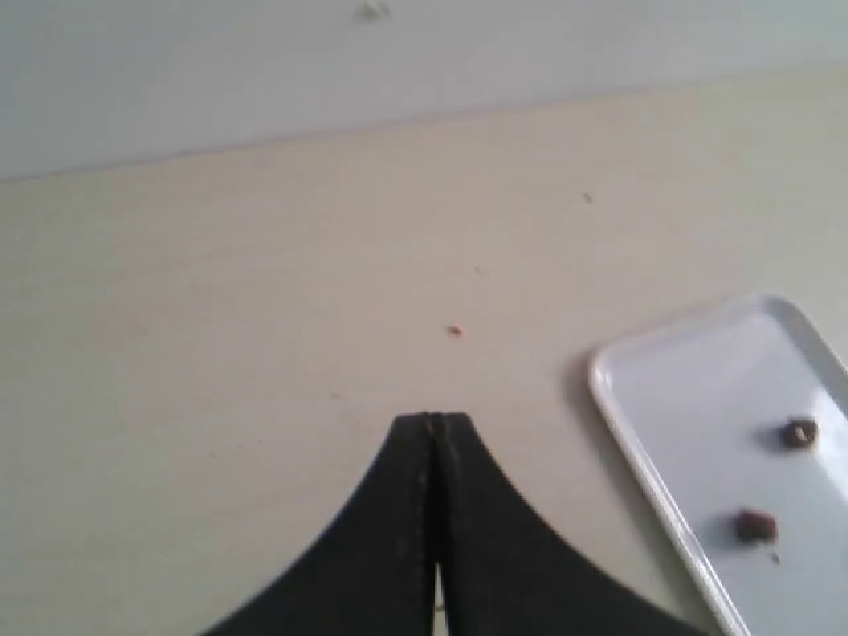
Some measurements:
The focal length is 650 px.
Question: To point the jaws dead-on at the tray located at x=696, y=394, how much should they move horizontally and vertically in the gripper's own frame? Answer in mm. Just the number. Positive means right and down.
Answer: (196, 165)

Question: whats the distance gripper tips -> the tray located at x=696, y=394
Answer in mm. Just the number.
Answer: 406

